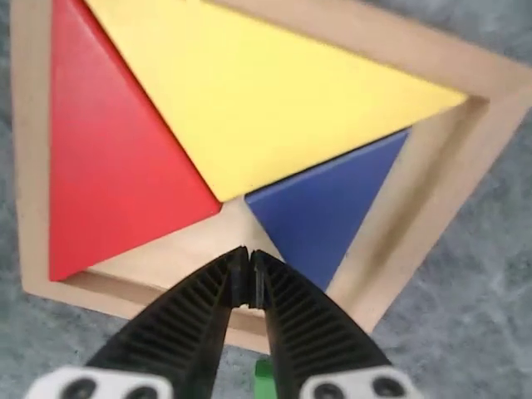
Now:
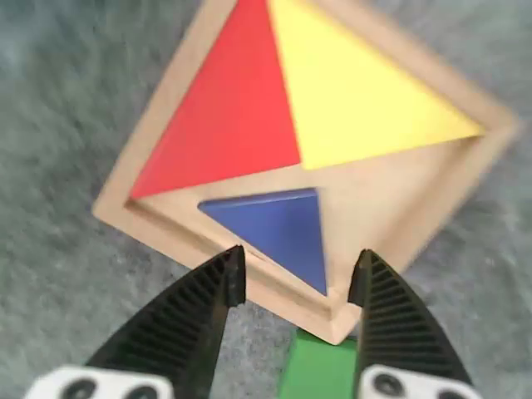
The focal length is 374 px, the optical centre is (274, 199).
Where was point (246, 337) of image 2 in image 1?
hidden
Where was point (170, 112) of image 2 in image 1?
[49, 186]
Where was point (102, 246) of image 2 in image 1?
[31, 311]
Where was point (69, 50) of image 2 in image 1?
out of view
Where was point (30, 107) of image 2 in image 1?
out of view
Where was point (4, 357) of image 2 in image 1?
out of view
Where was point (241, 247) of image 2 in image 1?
on the gripper
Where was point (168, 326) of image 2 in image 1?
on the gripper
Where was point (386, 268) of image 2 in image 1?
on the gripper
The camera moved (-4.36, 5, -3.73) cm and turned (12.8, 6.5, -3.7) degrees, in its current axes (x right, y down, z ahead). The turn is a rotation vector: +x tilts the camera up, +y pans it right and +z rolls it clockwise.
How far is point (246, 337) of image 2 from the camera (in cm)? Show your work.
In image 1: hidden, so can't triangulate
Depth by eye ≈ 18.3 cm
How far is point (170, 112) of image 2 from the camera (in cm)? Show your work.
In image 1: (49, 186)
Lens distortion: small
Corrected for the turn = (49, 186) rotated by (-12.8, -6.5, 3.7) degrees = (-18, 255)
Shift in x = -18 − 170 = -188 px
Pixels from centre = -18 − 274 = -292 px
Depth = (focal length × move right − pixels from centre × move ahead) ÷ shift = (374 × (-4.36) − (-292) × (-3.73)) ÷ (-188) = (-1630.64 − 1089.16) ÷ (-188) = -2719.8 ÷ (-188) = 14.5 cm
